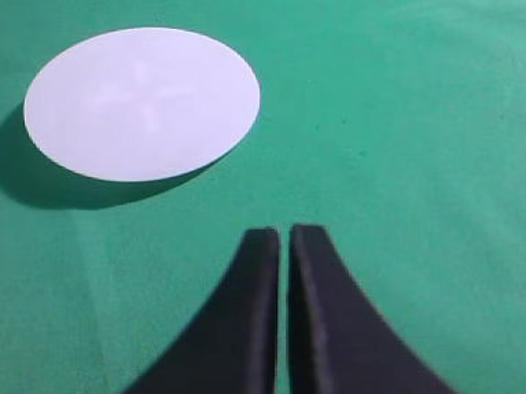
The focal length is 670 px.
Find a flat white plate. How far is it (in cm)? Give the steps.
Location: (140, 103)
Edge pixels: (24, 105), (260, 105)
Apparent span = 260 - 24 = 236 px
True span ≈ 11.8 cm
Depth = focal length · true span / apparent span = 670 · 11.8 / 236 = 33.5 cm
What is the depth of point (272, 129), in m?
0.329
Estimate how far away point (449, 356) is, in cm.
23.3
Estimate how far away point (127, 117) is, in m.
0.335
